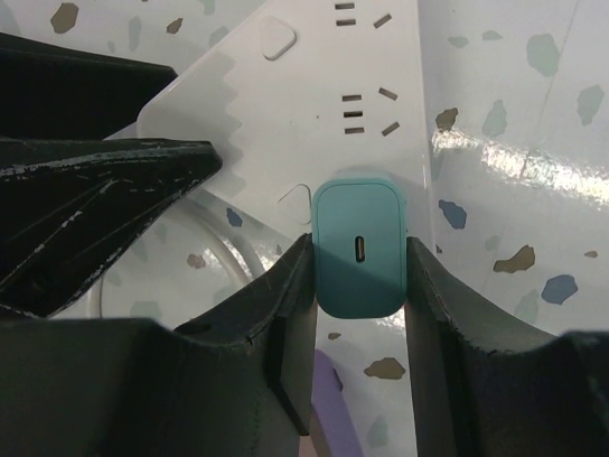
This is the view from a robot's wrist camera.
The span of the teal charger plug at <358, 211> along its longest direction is 4.2 centimeters.
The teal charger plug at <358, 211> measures 2.6 centimeters across.
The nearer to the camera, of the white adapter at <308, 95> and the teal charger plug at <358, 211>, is the teal charger plug.
